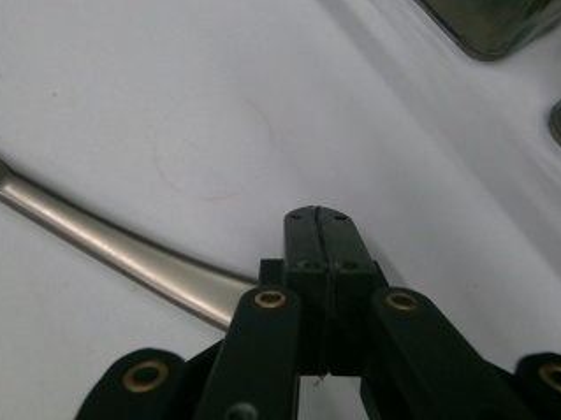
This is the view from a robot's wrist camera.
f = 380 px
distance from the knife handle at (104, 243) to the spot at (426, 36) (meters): 0.130
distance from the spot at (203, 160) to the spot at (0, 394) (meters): 0.087
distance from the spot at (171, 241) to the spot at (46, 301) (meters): 0.040
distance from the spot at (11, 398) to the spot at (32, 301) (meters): 0.026
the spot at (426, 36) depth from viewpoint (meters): 0.138
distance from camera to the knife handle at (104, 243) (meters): 0.111
